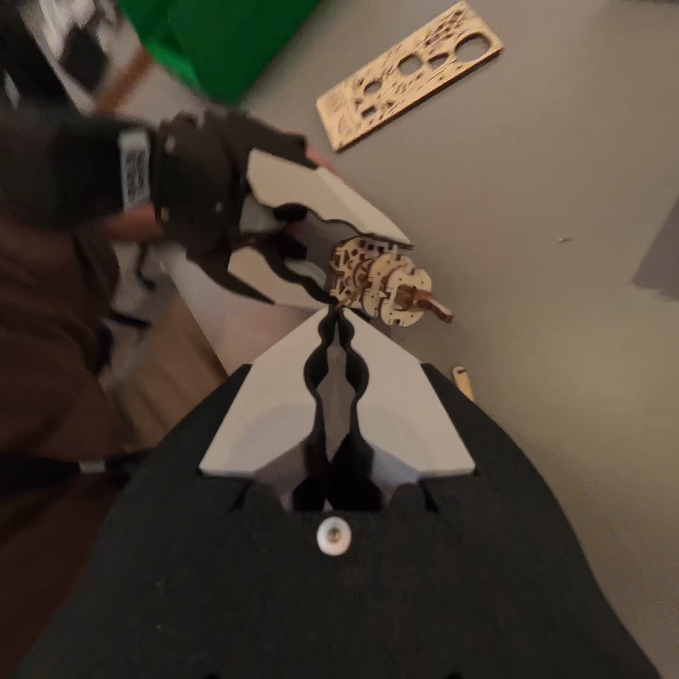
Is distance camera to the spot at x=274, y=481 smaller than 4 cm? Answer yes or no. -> no
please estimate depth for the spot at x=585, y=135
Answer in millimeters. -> 208 mm
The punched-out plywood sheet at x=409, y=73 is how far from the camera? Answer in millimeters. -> 289 mm
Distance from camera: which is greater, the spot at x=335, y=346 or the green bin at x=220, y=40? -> the green bin at x=220, y=40
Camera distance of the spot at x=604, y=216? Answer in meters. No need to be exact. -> 0.19 m
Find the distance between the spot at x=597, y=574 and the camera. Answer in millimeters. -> 146 mm
